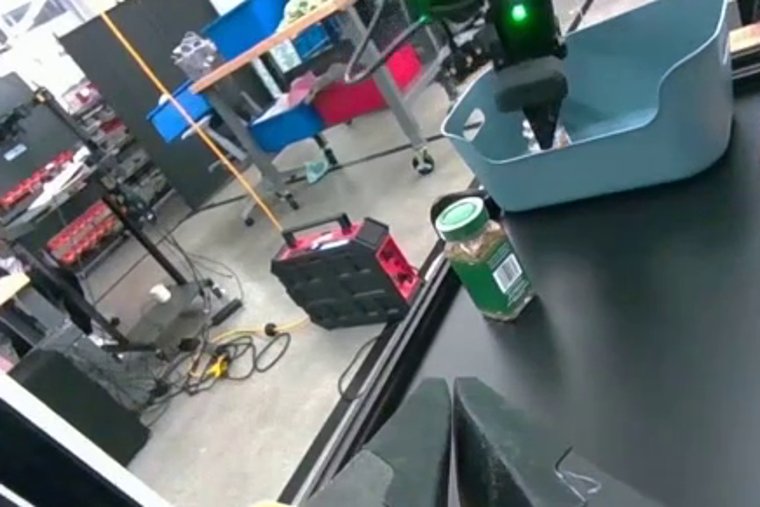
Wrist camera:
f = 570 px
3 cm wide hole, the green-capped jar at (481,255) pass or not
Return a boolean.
False

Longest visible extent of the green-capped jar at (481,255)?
Roughly 11.3 cm.

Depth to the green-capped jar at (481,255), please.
Roughly 47.0 cm.

